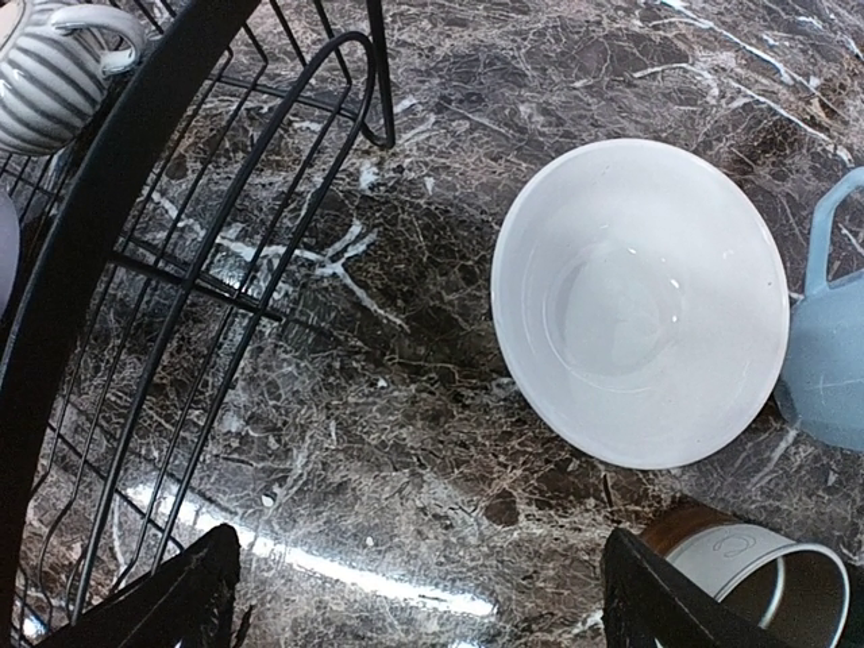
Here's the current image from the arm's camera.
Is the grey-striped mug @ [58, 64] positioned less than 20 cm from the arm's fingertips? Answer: No.
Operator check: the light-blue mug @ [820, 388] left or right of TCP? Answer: Right.
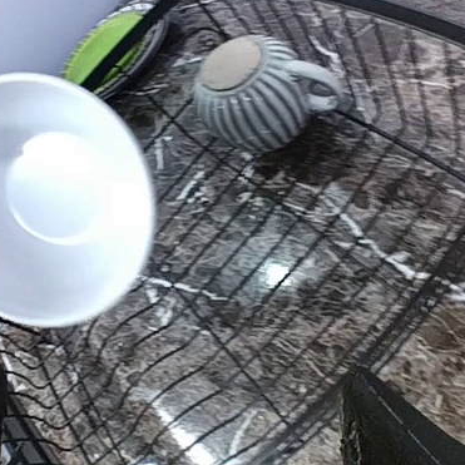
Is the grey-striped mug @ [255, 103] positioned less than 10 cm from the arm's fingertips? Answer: No.
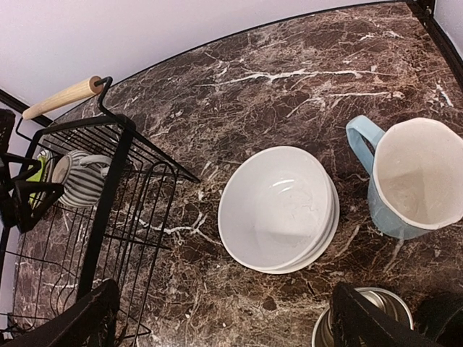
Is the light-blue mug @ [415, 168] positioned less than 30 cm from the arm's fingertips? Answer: Yes.
